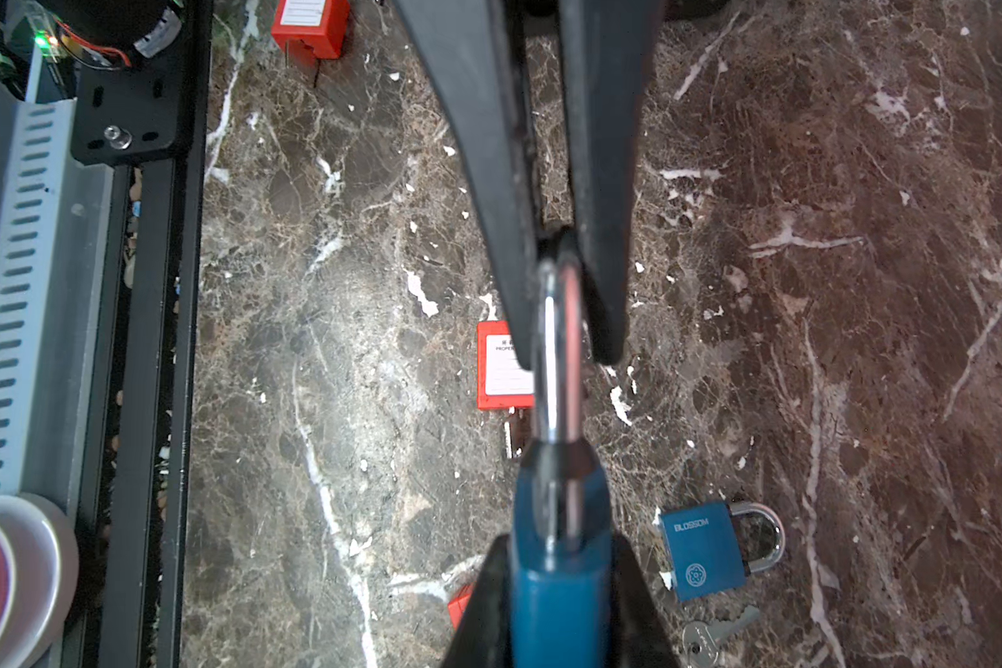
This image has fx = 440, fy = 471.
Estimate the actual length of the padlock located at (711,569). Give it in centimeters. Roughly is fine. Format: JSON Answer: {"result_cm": 6}
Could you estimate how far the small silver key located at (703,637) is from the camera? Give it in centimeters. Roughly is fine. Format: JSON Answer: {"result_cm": 22}
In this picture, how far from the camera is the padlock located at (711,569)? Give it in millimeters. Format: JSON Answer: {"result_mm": 218}
